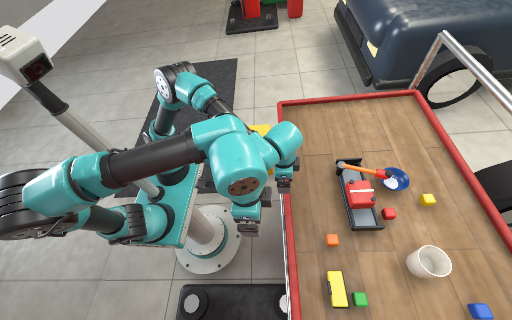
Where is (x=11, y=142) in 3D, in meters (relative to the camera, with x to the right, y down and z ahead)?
(-3.117, -0.223, 2.765)

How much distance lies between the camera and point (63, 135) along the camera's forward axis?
2722mm

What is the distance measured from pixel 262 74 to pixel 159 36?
7.841ft

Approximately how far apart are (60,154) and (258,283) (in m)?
2.678

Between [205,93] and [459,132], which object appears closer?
[205,93]

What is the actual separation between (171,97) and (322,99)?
2.880 feet

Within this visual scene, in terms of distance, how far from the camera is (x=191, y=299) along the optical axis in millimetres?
1378

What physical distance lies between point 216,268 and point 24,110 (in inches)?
147.44

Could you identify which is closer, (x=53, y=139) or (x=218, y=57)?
(x=53, y=139)

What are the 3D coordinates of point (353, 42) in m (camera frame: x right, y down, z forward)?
(1.153, -1.389, 2.564)

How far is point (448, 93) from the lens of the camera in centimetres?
202.5

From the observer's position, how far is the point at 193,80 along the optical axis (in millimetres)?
586

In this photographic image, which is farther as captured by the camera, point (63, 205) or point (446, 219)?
point (446, 219)

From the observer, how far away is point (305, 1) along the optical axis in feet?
13.383

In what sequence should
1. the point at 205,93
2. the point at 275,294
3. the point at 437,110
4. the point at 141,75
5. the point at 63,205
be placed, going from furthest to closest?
the point at 141,75, the point at 437,110, the point at 275,294, the point at 205,93, the point at 63,205

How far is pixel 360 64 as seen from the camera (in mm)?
2353

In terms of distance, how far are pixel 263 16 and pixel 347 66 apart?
6.216 feet

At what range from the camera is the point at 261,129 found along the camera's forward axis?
2.047 metres

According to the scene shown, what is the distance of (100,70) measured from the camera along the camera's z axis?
353.0cm

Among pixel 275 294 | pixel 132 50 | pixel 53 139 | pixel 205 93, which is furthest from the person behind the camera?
pixel 132 50

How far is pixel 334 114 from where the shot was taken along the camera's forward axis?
1.196m

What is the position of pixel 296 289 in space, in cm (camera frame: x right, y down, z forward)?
(13.6, 43.6, 73.0)

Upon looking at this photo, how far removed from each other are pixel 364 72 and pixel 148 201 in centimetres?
233.3
